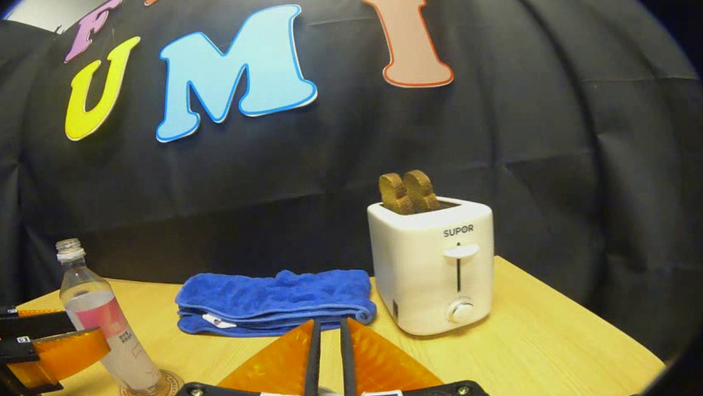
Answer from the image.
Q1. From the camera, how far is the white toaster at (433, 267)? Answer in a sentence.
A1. The range from the camera to the white toaster at (433, 267) is 259 mm.

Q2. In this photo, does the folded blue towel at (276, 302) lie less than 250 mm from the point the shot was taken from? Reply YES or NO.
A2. NO.

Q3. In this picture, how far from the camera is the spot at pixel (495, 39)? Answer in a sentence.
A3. The picture puts the spot at pixel (495, 39) at a depth of 461 mm.

